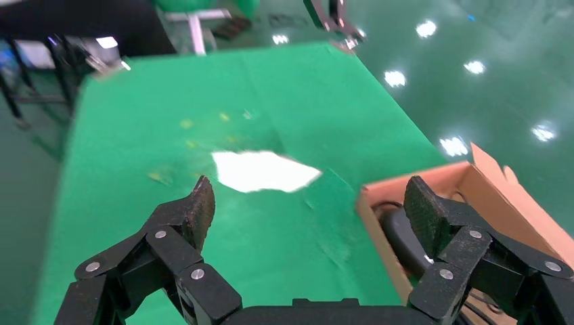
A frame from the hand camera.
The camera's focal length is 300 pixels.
The distance between the lens and the point at (551, 250) is 34.3 centimetres.
The distance between the lens and the point at (170, 243) is 9.4 centimetres.
The distance between the lens and the box at (433, 177) is 41.6 centimetres.
The distance between the lens and the point at (121, 123) is 52.2 centimetres.
The distance between the lens and the point at (167, 185) is 43.8 centimetres.
